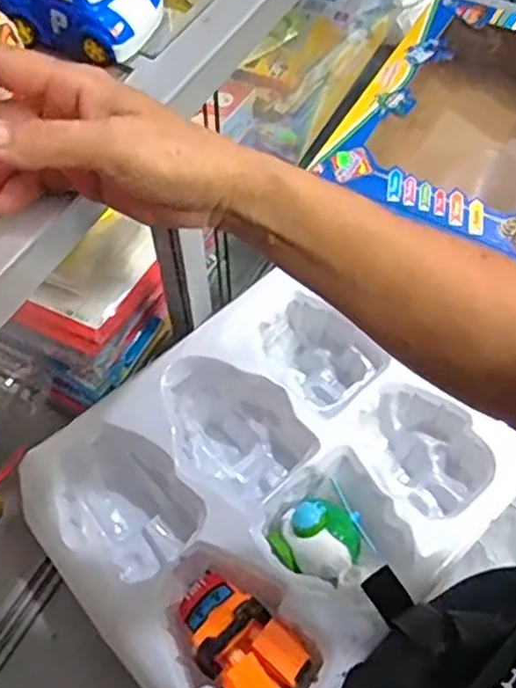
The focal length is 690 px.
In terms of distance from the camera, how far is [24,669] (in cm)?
59.5

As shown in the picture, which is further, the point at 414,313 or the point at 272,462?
the point at 272,462

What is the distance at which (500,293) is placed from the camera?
1.165ft

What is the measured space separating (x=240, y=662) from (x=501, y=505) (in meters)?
0.231

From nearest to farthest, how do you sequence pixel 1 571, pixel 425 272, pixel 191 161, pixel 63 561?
pixel 191 161
pixel 425 272
pixel 63 561
pixel 1 571

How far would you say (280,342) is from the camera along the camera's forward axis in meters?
0.701

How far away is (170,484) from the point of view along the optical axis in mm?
592

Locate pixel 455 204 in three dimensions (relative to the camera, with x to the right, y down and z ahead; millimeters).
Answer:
(203, -143, 697)

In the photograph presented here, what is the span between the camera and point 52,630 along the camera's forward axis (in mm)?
606

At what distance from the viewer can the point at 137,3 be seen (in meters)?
0.411

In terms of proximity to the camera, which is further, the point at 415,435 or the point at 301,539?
the point at 415,435

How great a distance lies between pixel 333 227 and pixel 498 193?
479 millimetres

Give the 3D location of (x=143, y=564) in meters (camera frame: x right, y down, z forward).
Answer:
(-0.094, 0.180, 0.588)

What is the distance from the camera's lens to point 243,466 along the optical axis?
0.644 m

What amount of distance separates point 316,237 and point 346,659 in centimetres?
31.8

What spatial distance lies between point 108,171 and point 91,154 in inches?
0.40

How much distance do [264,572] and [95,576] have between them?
5.11 inches

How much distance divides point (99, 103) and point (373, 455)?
16.10 inches

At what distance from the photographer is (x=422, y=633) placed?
40.6cm

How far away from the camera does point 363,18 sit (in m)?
0.897

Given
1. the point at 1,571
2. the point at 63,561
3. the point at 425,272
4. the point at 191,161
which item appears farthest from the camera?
the point at 1,571

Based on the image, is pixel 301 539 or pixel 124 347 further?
pixel 124 347

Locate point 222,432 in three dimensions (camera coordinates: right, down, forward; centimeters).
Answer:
(-3.4, 8.4, 67.9)
